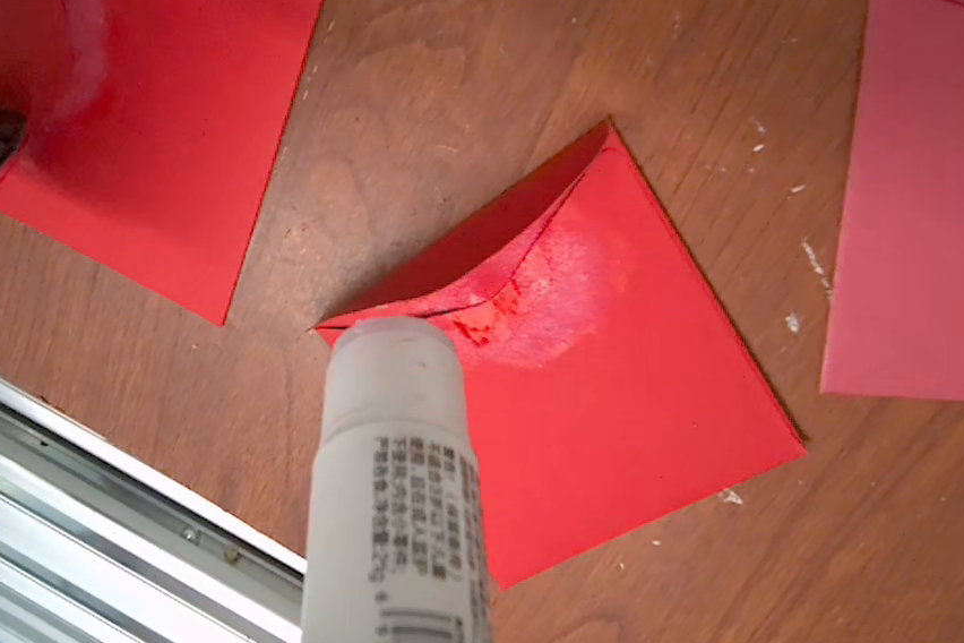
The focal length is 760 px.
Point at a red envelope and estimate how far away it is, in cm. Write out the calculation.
Location: (621, 404)
Edges: (463, 224), (643, 522)
Size in the image = sqrt((643 - 463)**2 + (522 - 224)**2) = 348 px
Physical size ~ 10.7 cm
Distance from the camera = focal length * physical size / size in the image = 760 * 10.7 / 348 = 23.4 cm
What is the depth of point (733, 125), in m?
0.20
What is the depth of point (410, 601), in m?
0.09
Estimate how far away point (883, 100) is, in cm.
19.2
